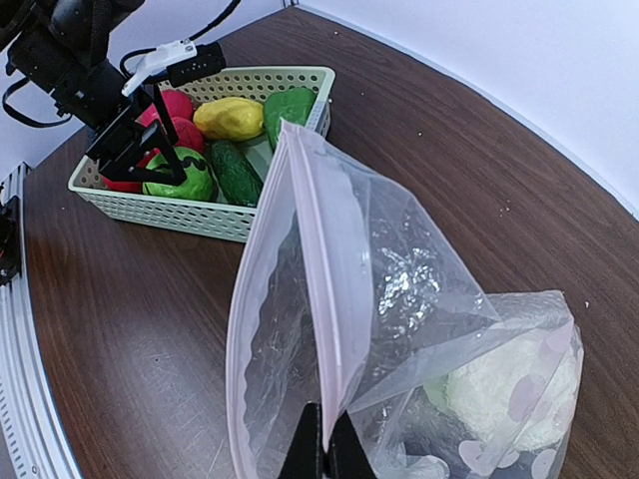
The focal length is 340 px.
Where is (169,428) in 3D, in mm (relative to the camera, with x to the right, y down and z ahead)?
(-149, 183, 267)

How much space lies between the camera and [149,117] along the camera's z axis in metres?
0.35

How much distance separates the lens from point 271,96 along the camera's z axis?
0.36m

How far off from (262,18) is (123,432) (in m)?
0.78

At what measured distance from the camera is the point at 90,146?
23.6 cm

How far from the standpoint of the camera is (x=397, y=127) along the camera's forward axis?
0.41 meters

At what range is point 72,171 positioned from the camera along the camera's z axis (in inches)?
18.63

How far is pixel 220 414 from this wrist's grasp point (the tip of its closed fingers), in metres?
0.23

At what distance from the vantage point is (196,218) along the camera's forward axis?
0.32 meters

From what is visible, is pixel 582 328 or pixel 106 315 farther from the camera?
pixel 106 315

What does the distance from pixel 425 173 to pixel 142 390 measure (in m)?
0.39

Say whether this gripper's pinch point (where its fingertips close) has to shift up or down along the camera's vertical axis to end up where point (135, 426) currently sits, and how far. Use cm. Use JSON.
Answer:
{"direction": "down", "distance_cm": 13.6}

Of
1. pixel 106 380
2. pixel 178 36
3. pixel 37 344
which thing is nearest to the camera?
pixel 106 380

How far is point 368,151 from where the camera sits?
0.40m

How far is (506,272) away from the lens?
0.30 m

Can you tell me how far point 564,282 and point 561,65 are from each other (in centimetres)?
26.8

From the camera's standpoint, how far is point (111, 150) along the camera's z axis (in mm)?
244

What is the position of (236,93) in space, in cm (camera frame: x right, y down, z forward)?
(-11.8, -19.2, 41.2)

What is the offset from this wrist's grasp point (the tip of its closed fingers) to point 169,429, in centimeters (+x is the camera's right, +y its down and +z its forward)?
(-15.1, 13.0, 17.4)

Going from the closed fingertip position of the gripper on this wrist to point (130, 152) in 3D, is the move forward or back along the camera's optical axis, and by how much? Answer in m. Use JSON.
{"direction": "forward", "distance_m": 0.154}

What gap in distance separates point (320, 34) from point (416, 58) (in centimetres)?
19.2

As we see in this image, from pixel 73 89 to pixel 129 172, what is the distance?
9.1 cm

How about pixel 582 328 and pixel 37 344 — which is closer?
pixel 582 328

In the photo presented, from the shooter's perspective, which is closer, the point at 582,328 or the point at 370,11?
the point at 582,328

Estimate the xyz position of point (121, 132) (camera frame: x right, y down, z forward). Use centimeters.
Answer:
(-16.9, -8.8, 23.8)

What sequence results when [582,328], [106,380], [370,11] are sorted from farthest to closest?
[370,11] > [106,380] > [582,328]

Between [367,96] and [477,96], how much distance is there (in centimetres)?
16.3
